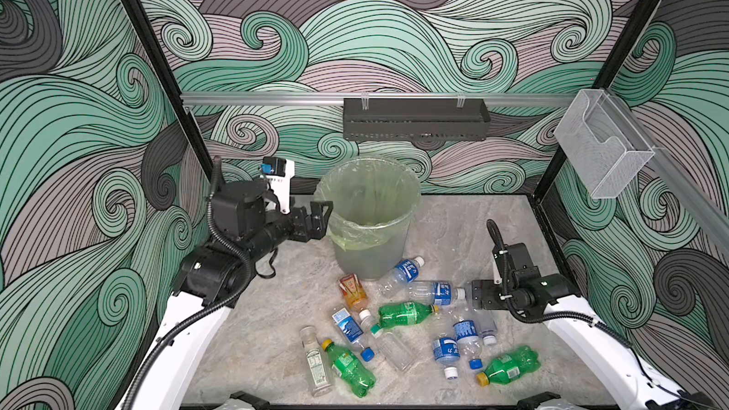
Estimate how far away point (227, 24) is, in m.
0.825
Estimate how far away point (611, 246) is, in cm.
92.2
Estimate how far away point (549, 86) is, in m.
0.960
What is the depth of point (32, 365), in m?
0.566
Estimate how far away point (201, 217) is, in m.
1.138
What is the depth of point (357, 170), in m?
0.940
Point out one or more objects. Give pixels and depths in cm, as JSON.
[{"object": "clear empty bottle white cap", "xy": [394, 353], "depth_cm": 86.5}, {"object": "orange juice bottle", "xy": [349, 285], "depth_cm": 93.4}]
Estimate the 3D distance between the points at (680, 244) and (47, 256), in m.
1.251
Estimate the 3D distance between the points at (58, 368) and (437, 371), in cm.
78.4
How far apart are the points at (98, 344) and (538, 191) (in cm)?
137.2
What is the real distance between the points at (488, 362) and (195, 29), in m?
1.115
